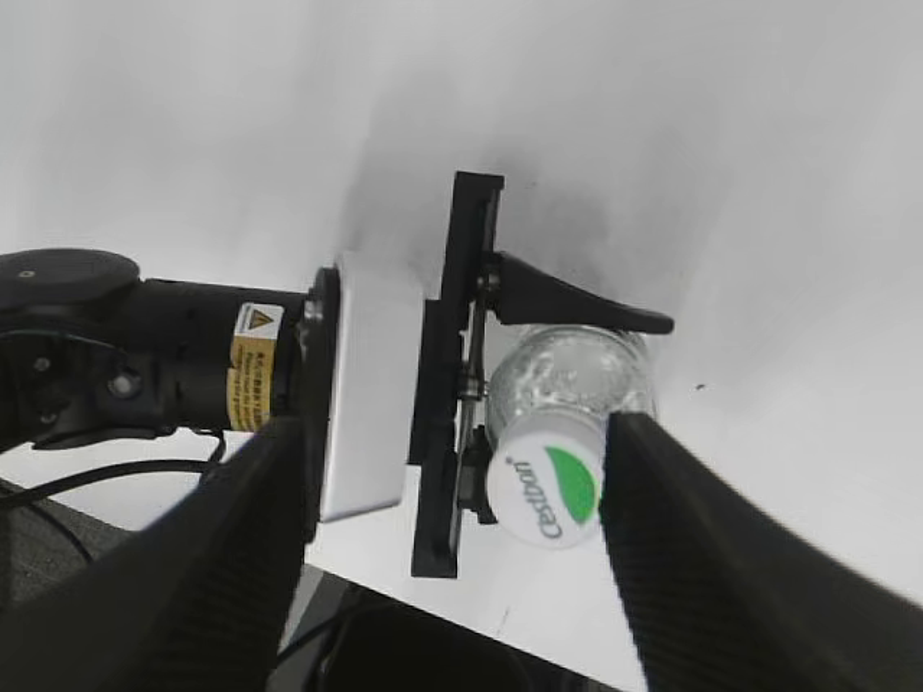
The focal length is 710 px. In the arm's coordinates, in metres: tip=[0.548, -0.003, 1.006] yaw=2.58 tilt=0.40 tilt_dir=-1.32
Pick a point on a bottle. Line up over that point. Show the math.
Bottle: at (568, 379)
Spot straight below the gripper: (560, 336)
Gap right in the image ≈ 0.005 m
Gap up in the image ≈ -0.012 m
Image right, in the arm's axes = (cos(yaw), sin(yaw)) = (cos(2.58), sin(2.58)) = (-0.846, 0.533)
Image up, in the arm's axes = (-sin(yaw), cos(yaw)) = (-0.533, -0.846)
Move = gap right × image right + gap up × image up = 0.005 × (-0.846, 0.533) + (-0.012) × (-0.533, -0.846) = (0.002, 0.013) m
Goal = tip + move = (0.548, -0.003) + (0.002, 0.013) = (0.550, 0.010) m
Length of the move = √(0.002² + 0.013²) = 0.013 m
Lined up before moving (within 0.02 m)? 0.013 < 0.02, so yes
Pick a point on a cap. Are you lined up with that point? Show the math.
Cap: at (548, 495)
Spot straight below the gripper: (560, 336)
Gap right in the image ≈ 0.008 m
Gap up in the image ≈ -0.027 m
Image right, in the arm's axes = (cos(yaw), sin(yaw)) = (cos(2.58), sin(2.58)) = (-0.846, 0.533)
Image up, in the arm's axes = (-sin(yaw), cos(yaw)) = (-0.533, -0.846)
Move = gap right × image right + gap up × image up = 0.008 × (-0.846, 0.533) + (-0.027) × (-0.533, -0.846) = (0.008, 0.027) m
Goal = tip + move = (0.548, -0.003) + (0.008, 0.027) = (0.556, 0.024) m
Length of the move = √(0.008² + 0.027²) = 0.028 m
Lined up (within 0.02 m)? 0.028 ≥ 0.02, so no
